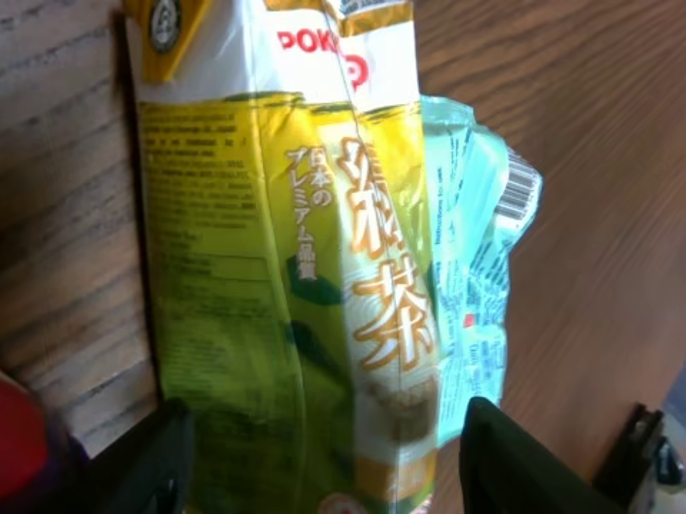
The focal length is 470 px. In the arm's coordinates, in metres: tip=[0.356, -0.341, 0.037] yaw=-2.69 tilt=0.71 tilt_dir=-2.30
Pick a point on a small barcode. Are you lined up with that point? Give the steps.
Small barcode: pixel (519, 200)
Going straight down, the gripper lands at: (314, 422)
Error right in the picture ≈ 0.089 m
Error up in the picture ≈ 0.041 m
Picture right, in the arm's axes = (cos(yaw), sin(yaw)) = (cos(-2.69), sin(-2.69)) = (-0.900, -0.436)
Picture up, in the arm's axes = (-sin(yaw), cos(yaw)) = (0.436, -0.900)
Move = error right * picture right + error up * picture up = 0.089 * (-0.900, -0.436) + 0.041 * (0.436, -0.900) = (-0.062, -0.076) m
Target = tip + move = (0.356, -0.341) + (-0.062, -0.076) = (0.294, -0.417) m
Distance to move = sqrt((-0.062)^2 + (-0.076)^2) = 0.098 m
Lined up (within 0.02 m)? 0.098 >= 0.02, so no
